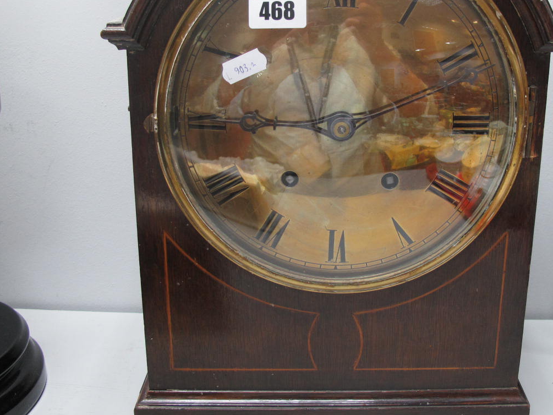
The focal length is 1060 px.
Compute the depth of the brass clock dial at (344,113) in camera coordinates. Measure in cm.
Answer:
68.6 cm
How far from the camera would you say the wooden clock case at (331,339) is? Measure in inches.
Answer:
29.0 in
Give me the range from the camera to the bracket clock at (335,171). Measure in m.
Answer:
0.698 m
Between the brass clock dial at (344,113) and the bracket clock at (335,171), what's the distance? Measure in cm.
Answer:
4.0 cm
